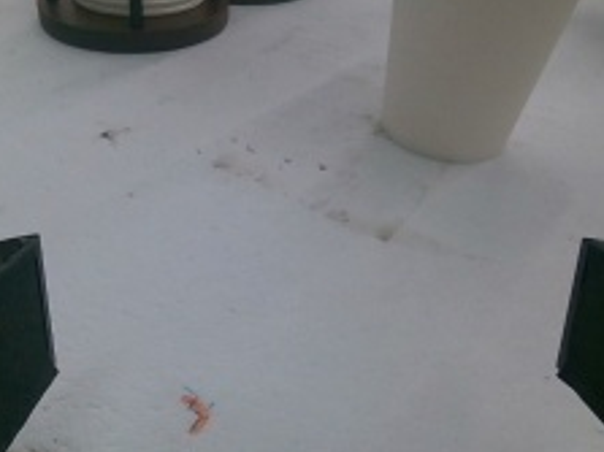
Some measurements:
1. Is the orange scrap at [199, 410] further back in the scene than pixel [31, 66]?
No.
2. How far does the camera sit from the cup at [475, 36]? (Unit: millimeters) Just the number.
216
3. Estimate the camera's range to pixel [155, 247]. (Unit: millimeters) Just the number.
187
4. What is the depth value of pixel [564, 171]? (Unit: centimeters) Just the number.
25.2
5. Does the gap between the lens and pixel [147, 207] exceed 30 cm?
No.
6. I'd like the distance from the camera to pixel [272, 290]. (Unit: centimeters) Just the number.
17.8
